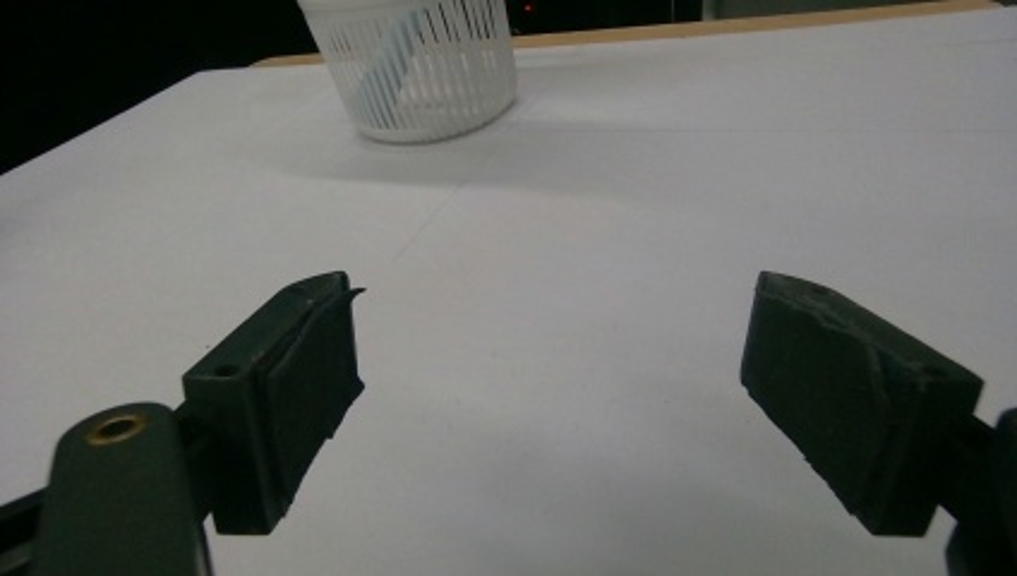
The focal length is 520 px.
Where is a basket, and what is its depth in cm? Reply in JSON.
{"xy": [418, 54], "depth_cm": 30.1}
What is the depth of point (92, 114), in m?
1.090
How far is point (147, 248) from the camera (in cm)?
31.9
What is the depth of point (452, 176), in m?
0.303
